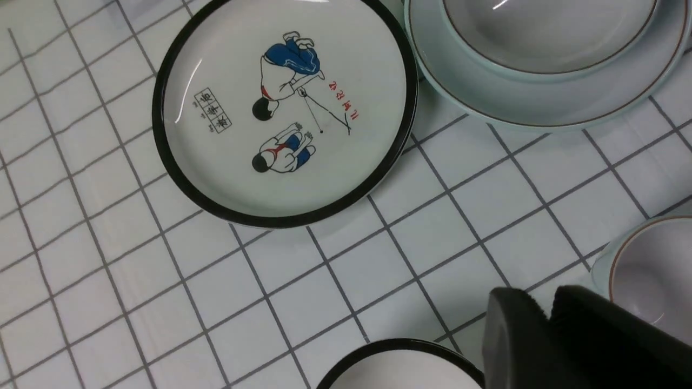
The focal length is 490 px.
Query: What's the distance from my viewpoint to point [210, 266]?
Result: Point [210, 266] sits about 0.349 meters away.
Query: Determine the distance from point [215, 320] to point [133, 296].
Result: The distance is about 0.065 meters.
Query: Tell me how far into the scene point [133, 296] sits, measured from the camera.
Result: Roughly 0.353 meters.
Query: Let me check the distance from point [372, 306] to point [618, 24].
Result: Estimated: 0.238 meters.
Query: Guess how far point [215, 320] is from the lens.
Result: Roughly 0.340 meters.
Query: Find the distance between point [618, 24] and the camera.
Result: Somewhere near 0.307 meters.
Query: Point [498, 203] from point [667, 308], distance?
Result: About 0.117 meters apart.
